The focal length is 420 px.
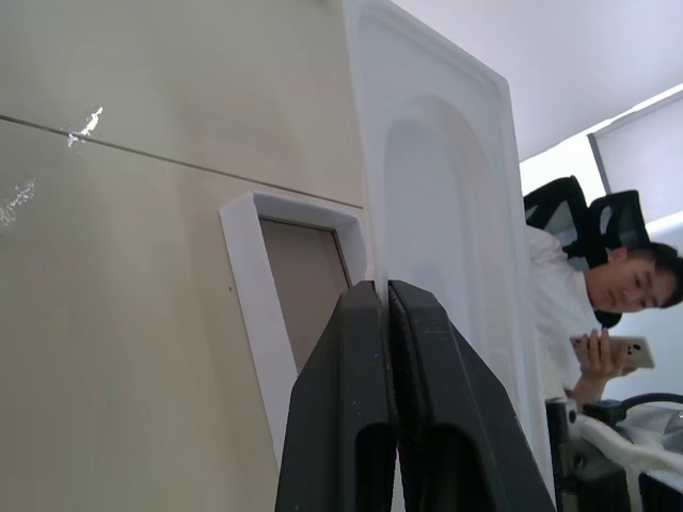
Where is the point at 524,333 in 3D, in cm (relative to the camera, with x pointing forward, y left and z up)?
(15.9, -6.9, -2.9)

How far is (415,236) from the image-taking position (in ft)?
0.452

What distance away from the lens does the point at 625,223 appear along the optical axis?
1125 millimetres

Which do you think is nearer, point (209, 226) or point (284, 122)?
point (209, 226)

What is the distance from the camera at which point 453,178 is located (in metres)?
0.154

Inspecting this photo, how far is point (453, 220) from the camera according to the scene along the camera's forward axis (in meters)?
0.153

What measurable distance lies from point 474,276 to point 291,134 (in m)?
0.172

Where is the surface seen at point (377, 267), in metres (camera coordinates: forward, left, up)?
(0.099, -0.008, -0.002)

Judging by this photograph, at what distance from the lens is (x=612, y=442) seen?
20.2cm

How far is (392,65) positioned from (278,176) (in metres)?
0.132

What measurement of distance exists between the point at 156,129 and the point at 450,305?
0.149 m

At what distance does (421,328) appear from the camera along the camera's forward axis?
0.073m

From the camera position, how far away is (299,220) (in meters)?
0.244

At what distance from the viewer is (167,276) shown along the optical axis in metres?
0.164

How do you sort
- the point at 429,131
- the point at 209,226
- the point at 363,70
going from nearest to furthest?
the point at 363,70
the point at 429,131
the point at 209,226

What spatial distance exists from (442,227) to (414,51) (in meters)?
0.059

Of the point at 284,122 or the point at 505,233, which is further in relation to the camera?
the point at 284,122

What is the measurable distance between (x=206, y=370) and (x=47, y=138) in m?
0.101

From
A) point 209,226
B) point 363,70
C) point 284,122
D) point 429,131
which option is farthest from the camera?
point 284,122

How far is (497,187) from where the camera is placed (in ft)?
0.541

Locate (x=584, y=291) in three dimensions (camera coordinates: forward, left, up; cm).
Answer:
(109.1, -63.4, -8.8)

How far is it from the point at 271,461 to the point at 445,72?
0.534 feet
